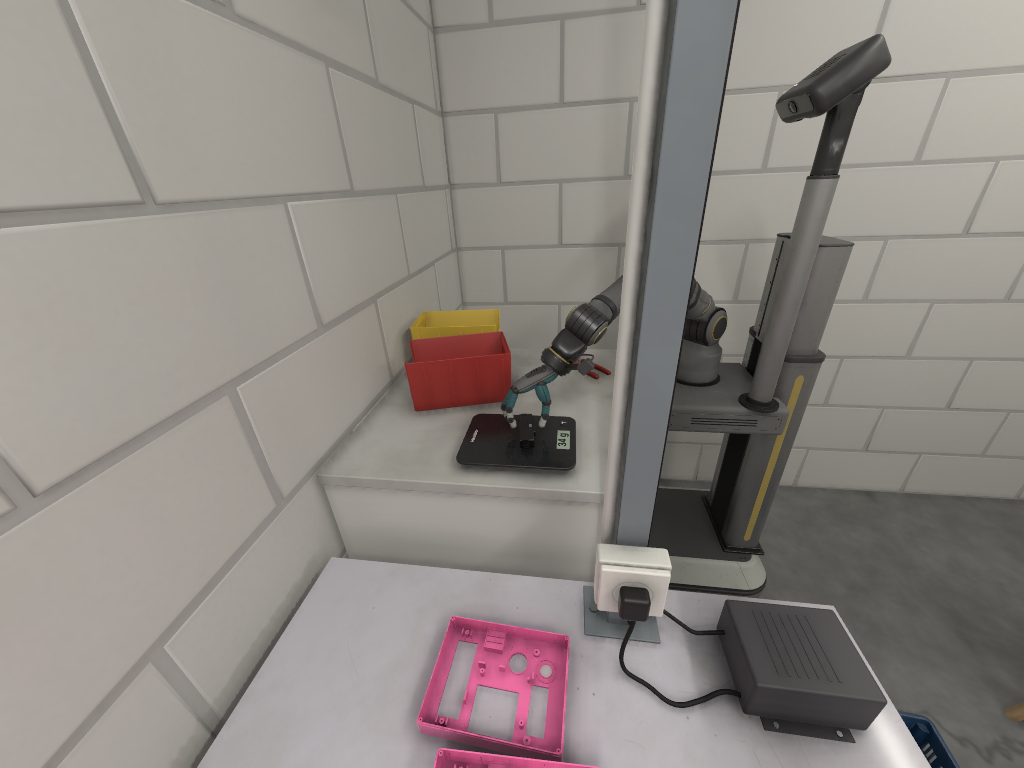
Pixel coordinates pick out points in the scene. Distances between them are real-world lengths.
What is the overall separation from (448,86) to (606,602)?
156.5 cm

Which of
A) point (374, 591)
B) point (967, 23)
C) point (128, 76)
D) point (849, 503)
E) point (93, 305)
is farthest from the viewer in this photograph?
point (849, 503)

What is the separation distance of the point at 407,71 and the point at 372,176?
42.0 cm

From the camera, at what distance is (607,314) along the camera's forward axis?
0.721 meters

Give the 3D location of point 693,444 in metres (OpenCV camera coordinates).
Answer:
(0.856, 0.285, 1.836)

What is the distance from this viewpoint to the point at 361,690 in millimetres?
534

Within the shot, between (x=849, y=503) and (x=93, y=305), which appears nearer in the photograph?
(x=93, y=305)

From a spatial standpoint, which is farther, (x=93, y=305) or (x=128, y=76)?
(x=128, y=76)

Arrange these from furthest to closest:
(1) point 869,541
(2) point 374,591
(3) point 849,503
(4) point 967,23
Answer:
(3) point 849,503
(1) point 869,541
(4) point 967,23
(2) point 374,591

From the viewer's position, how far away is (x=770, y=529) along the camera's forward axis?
1.651 m

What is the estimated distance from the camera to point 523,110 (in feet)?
4.341

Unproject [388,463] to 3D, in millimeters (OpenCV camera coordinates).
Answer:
(-235, 151, 740)

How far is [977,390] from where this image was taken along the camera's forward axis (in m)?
1.539

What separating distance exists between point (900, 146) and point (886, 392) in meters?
0.918

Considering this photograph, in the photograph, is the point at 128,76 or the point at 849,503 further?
the point at 849,503

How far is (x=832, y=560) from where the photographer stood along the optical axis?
150.9 cm

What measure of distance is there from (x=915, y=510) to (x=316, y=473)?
2.379 m

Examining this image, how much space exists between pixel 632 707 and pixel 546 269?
4.493 feet

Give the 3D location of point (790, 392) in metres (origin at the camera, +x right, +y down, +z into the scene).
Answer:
(0.721, 0.022, 1.008)

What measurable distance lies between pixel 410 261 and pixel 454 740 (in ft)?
3.453

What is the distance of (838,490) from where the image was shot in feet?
6.007

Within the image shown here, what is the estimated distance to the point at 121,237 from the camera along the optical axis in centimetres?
40.5

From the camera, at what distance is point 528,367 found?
3.576 ft
